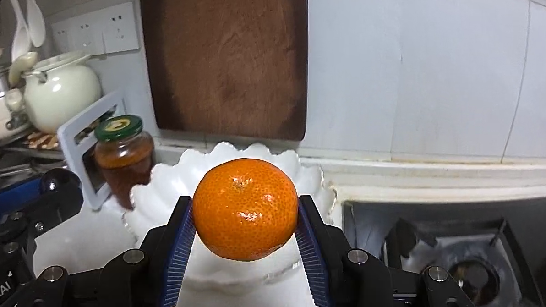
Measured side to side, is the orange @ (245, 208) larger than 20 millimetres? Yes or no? Yes
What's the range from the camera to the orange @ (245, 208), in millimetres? 98
